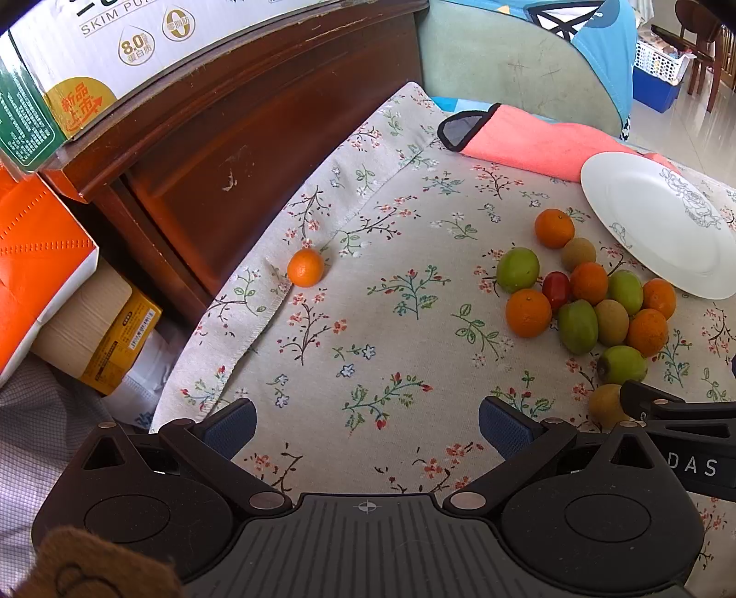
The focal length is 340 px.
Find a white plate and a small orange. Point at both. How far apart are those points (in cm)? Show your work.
White plate: at (652, 219), depth ≈ 24.0 cm
Small orange: at (305, 268), depth ≈ 25.3 cm
Difference across the image ≈ 33.2 cm
Depth difference = 25.3 - 24.0 = 1.3 cm
Distance = √(difference across the image² + depth difference²) = √(33.2² + 1.3²) = 33.2 cm
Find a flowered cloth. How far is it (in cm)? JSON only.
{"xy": [366, 372], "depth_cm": 21.9}
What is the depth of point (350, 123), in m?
0.328
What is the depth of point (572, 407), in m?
0.180
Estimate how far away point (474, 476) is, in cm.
17.2
